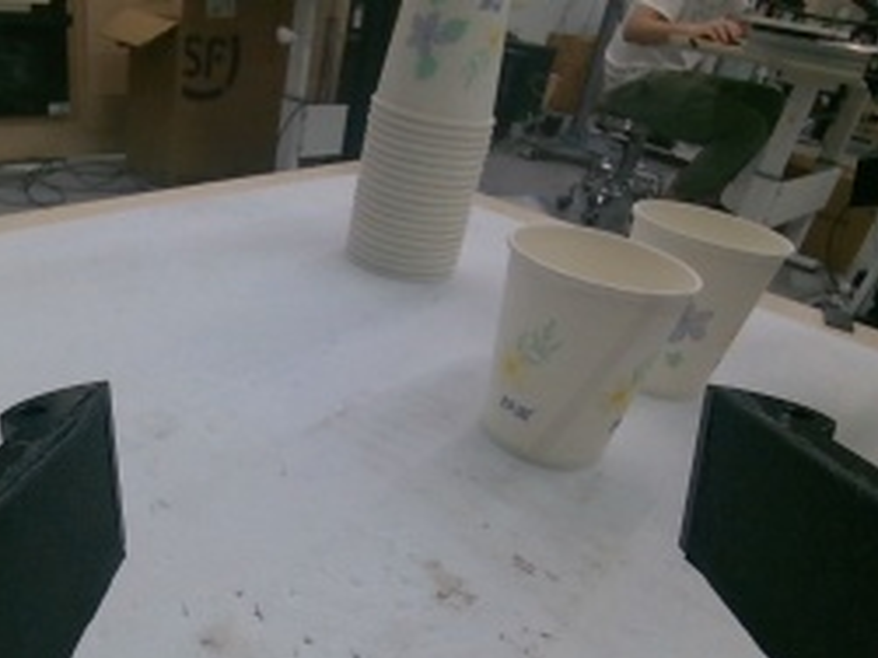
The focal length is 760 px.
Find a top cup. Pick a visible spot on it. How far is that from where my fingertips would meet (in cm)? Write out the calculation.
Where the fingertips would meet: at (400, 469), depth ≈ 11.4 cm
Top cup: at (442, 71), depth ≈ 40.0 cm
Ahead = object depth − fingertip depth = 40.0 − 11.4 = 28.6 cm
Right of the fingertips ≈ 4.7 cm
Down from the fingertips ≈ -19.1 cm
Distance = √(ahead² + right² + down²) = √(28.6² + 4.7² + (-19.1)²) = 34.7 cm
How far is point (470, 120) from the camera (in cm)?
41.7
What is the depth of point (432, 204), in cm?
43.5
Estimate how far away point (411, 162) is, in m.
0.424
